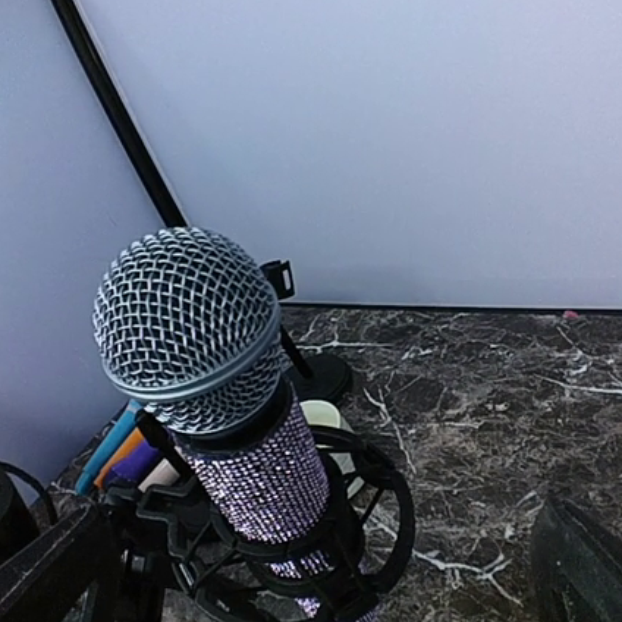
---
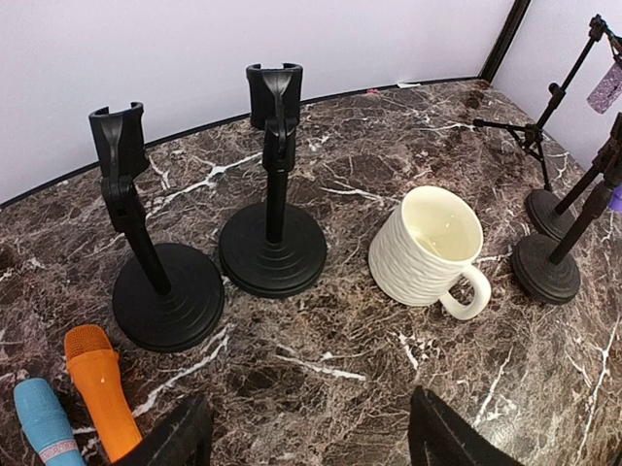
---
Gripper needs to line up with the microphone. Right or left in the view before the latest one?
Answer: Left.
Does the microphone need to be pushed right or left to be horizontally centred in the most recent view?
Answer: Right.
